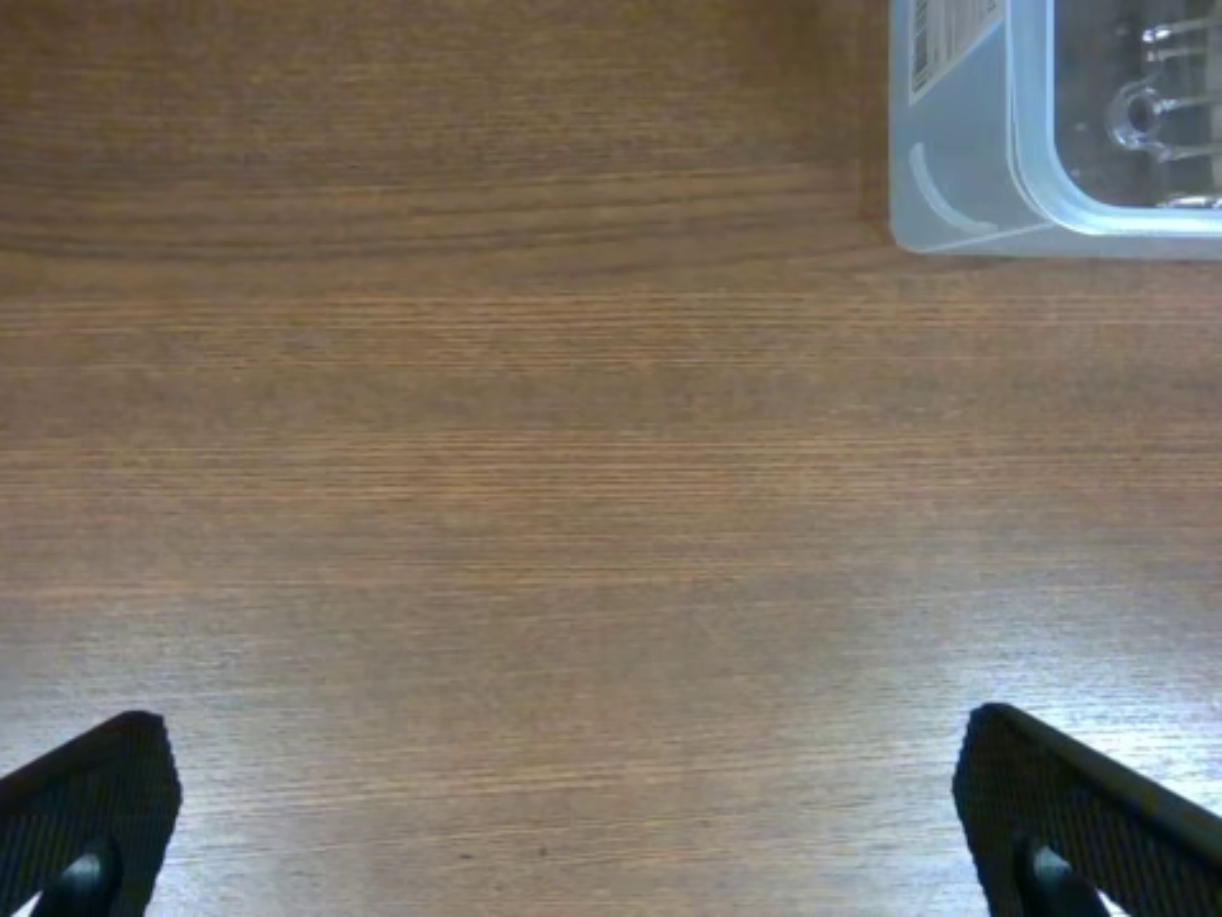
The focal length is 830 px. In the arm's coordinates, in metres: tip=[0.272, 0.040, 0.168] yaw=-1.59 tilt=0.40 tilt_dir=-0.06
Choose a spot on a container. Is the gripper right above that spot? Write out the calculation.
Container: pixel (1126, 128)
Going straight down, the gripper lands at: (559, 534)
Offset right in the image ≈ 0.187 m
Offset up in the image ≈ 0.136 m
Image right, in the arm's axes = (cos(yaw), sin(yaw)) = (cos(-1.59), sin(-1.59)) = (-0.019, -1.000)
Image up, in the arm's axes = (-sin(yaw), cos(yaw)) = (1.000, -0.019)
Move = offset right × image right + offset up × image up = 0.187 × (-0.019, -1.000) + 0.136 × (1.000, -0.019) = (0.132, -0.190) m
New position = tip + move = (0.272, 0.040) + (0.132, -0.190) = (0.404, -0.150) m
Length of the move = √(0.132² + (-0.190)²) = 0.231 m
Lined up (within 0.02 m)? 0.231 ≥ 0.02, so no
